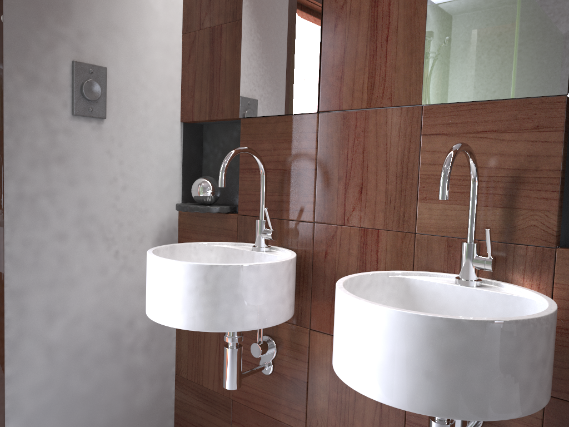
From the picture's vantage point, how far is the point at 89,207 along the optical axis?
157 centimetres

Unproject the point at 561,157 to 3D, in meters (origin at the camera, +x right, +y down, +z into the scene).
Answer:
(0.58, -0.12, 1.03)

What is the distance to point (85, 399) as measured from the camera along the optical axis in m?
1.61

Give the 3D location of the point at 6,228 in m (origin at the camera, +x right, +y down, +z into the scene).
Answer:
(-0.78, 0.04, 1.39)

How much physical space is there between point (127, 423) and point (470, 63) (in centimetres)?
158

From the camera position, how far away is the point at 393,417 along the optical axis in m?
1.29

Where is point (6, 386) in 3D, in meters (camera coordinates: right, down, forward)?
(-0.80, 0.50, 1.42)

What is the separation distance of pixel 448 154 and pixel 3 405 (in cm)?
138

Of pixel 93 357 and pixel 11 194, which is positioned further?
pixel 93 357

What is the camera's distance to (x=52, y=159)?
4.82 ft

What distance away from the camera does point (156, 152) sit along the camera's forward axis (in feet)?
5.74

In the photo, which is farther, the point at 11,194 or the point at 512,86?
the point at 11,194

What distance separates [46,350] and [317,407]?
32.9 inches

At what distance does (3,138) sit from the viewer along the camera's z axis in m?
1.36

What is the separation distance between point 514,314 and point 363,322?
366mm

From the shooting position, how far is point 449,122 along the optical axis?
46.2 inches

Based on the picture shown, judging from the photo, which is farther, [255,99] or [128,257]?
[128,257]

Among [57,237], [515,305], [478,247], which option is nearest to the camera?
[515,305]

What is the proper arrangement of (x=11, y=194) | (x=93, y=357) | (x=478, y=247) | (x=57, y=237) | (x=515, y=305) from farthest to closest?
1. (x=93, y=357)
2. (x=57, y=237)
3. (x=11, y=194)
4. (x=478, y=247)
5. (x=515, y=305)

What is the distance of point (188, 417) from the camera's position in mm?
1843

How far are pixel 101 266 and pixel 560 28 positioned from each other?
4.69ft

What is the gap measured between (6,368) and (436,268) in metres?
1.23

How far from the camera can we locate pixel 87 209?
157cm
